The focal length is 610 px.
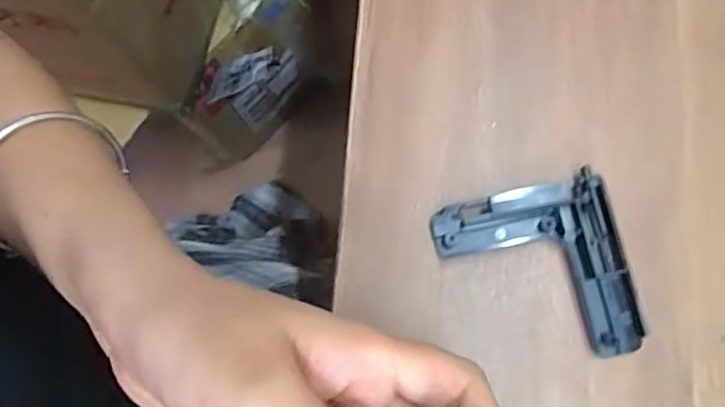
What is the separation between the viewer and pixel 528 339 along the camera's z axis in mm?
255

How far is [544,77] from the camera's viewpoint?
27.6 cm

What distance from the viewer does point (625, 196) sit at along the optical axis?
265 millimetres

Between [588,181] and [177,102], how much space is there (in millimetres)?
514

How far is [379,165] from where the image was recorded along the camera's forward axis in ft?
0.898

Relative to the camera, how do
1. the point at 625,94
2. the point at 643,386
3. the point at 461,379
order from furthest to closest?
the point at 625,94, the point at 643,386, the point at 461,379

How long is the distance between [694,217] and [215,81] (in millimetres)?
626

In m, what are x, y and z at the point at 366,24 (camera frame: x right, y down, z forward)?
(0.002, -0.084, 0.285)

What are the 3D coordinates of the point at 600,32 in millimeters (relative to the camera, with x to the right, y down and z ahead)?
(114, -82, 279)

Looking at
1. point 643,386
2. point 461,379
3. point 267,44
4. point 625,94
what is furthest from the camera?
point 267,44

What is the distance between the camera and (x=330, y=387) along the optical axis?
18.2 cm

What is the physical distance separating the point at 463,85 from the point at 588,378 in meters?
0.140

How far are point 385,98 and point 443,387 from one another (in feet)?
0.456

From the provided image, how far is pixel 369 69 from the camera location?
0.920ft

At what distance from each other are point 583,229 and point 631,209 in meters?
0.028

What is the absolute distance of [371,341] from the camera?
189 mm

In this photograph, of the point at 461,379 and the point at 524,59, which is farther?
the point at 524,59

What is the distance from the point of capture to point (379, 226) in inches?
10.57

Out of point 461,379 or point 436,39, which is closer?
point 461,379

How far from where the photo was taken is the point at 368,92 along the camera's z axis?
0.279 metres

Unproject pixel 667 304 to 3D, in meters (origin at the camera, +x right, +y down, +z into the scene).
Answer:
(0.132, 0.044, 0.254)

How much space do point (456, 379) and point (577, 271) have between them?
9.4 centimetres

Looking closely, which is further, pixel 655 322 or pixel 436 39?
pixel 436 39
